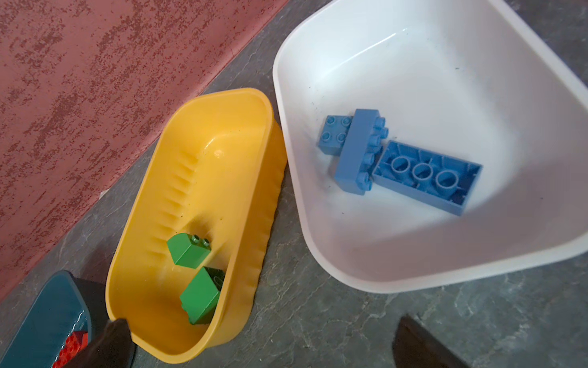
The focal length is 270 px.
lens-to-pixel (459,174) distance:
8 inches
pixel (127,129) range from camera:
17 inches
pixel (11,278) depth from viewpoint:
20 inches
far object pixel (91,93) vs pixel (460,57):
pixel (91,93)
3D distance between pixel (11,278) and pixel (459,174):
31 inches
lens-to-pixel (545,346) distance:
7 inches
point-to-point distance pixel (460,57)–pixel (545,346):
8 inches
